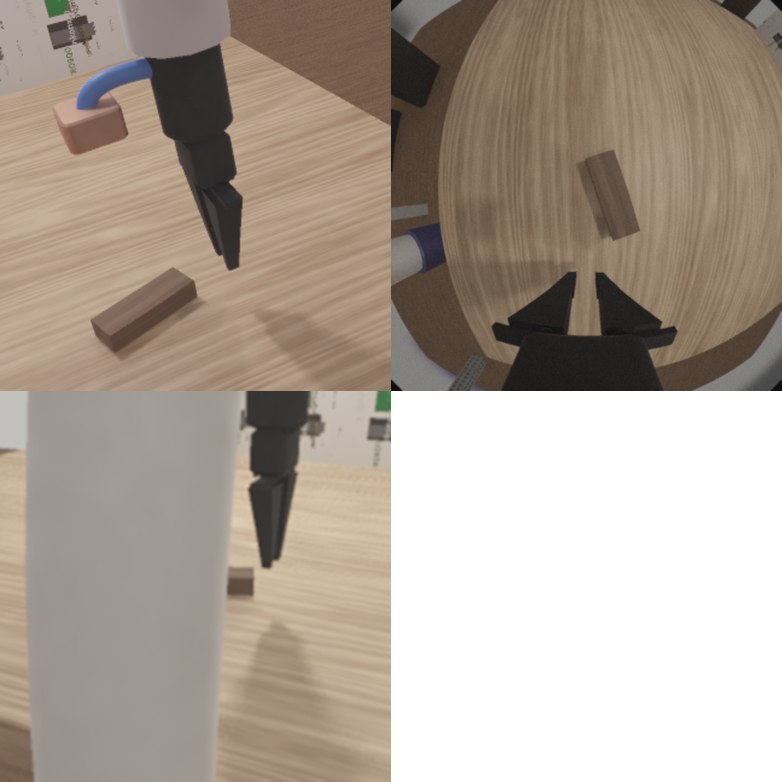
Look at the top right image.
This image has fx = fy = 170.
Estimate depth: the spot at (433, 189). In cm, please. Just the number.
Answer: 113.6
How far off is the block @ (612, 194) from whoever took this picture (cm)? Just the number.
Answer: 16.9
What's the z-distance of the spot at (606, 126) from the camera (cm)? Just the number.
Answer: 18.6
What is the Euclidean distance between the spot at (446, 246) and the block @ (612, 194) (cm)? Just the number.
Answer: 26.9
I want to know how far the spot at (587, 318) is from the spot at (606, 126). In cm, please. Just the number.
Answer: 26.1
